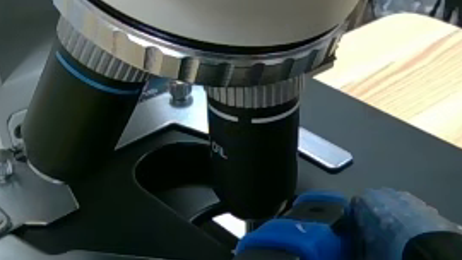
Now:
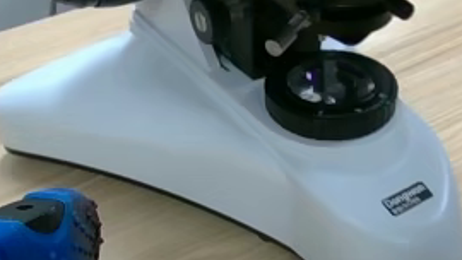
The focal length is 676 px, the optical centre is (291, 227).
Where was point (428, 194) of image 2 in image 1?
out of view
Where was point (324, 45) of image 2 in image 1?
out of view
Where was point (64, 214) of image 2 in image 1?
on the gripper
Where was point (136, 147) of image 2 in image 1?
out of view
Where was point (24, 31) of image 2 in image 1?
out of view
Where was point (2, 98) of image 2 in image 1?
out of view
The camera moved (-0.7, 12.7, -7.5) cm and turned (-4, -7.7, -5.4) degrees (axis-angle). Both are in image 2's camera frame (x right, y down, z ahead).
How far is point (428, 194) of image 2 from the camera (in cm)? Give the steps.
Match in image 1: out of view, so can't triangulate
Depth ≈ 31.3 cm
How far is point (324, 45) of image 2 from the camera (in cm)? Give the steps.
Match in image 1: out of view, so can't triangulate
Depth ≈ 36.4 cm
